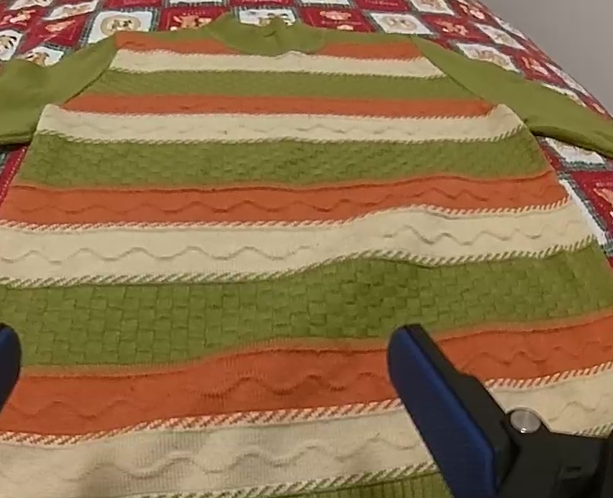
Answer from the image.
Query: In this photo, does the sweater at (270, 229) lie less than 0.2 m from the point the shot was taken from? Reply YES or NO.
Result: NO.
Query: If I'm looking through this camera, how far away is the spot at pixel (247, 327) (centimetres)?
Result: I'd say 20 cm.
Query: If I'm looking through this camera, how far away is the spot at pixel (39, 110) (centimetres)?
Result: It's 30 cm away.
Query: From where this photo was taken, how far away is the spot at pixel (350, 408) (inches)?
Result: About 7 in.
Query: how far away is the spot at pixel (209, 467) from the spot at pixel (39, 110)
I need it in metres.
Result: Looks like 0.30 m.
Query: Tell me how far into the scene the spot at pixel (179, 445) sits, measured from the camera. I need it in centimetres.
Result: Approximately 16 cm.
